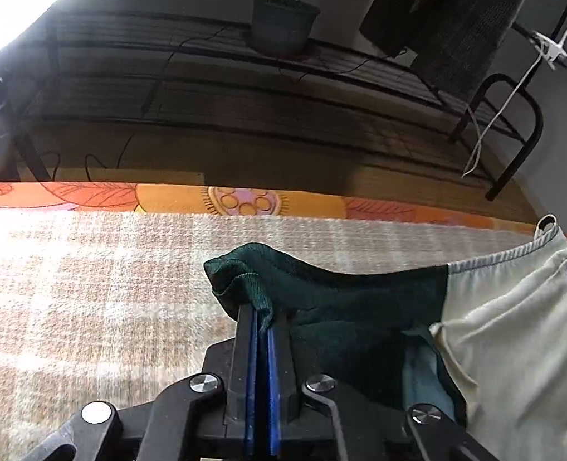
Give the 3D distance separating the surface at (197,416) and the surface at (313,116). Tell me briefly.
Answer:
Around 101.3 centimeters, point to point.
The surface at (313,116) is how far from the camera? Tell me briefly.
Answer:
About 99.8 centimeters.
Which one is more distant from the lens: the surface at (197,416) or the surface at (338,260)? Tell me briefly.
Answer:
The surface at (338,260) is further away.
Figure out whether the surface at (381,191) or the surface at (131,445) is nearer the camera. Tell me briefly.
Answer:
The surface at (131,445) is in front.
Need depth of the surface at (507,202) from the camera. Tell me briefly.
Answer:
Roughly 112.9 centimeters.
Report the depth value at the surface at (220,389). Tell me briefly.
Answer:
Its depth is about 7.6 centimeters.
